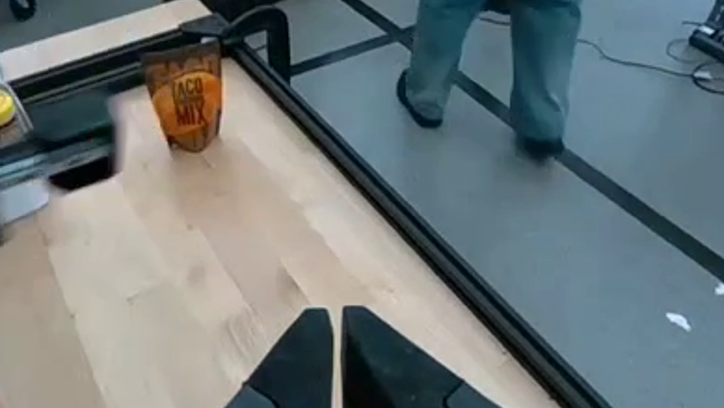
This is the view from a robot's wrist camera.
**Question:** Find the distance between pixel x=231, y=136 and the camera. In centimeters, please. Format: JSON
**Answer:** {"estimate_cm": 67.3}

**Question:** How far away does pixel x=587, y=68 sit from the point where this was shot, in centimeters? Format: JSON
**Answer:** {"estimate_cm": 235.9}

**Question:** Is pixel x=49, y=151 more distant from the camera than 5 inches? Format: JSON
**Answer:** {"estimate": true}

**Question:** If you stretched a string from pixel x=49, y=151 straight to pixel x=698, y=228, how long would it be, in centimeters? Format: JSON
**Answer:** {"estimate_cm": 188.9}

